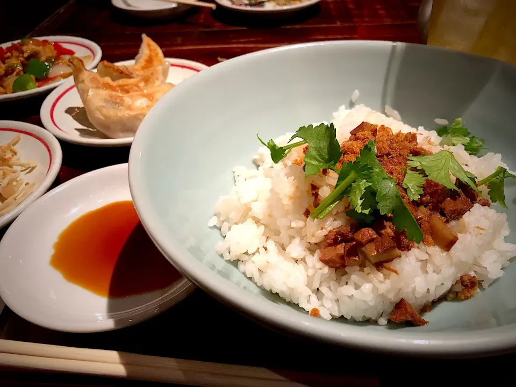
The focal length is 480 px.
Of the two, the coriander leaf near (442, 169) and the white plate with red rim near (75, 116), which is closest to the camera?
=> the coriander leaf
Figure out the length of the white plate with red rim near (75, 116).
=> approximately 0.139 m
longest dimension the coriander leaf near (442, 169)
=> approximately 0.037 m
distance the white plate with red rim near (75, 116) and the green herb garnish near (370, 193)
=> approximately 0.270 m
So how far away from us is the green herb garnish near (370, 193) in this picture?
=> approximately 0.227 m
